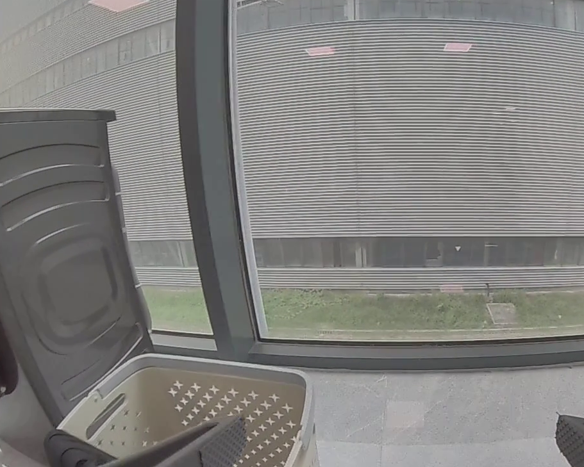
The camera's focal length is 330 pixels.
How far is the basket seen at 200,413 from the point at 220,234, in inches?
20.2 inches
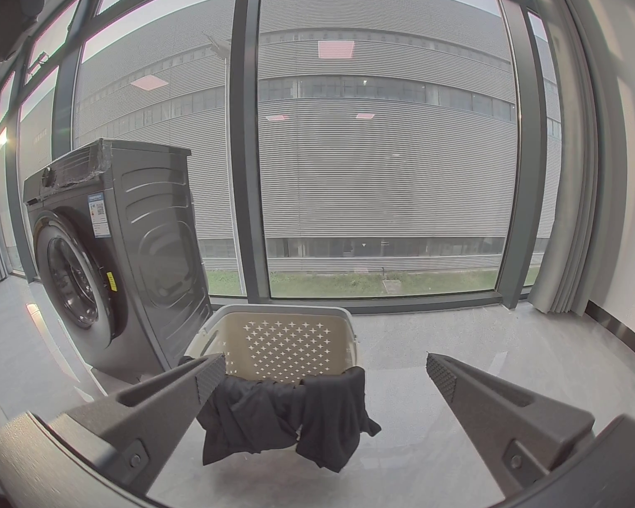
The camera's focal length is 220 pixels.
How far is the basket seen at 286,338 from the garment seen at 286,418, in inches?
10.7 inches
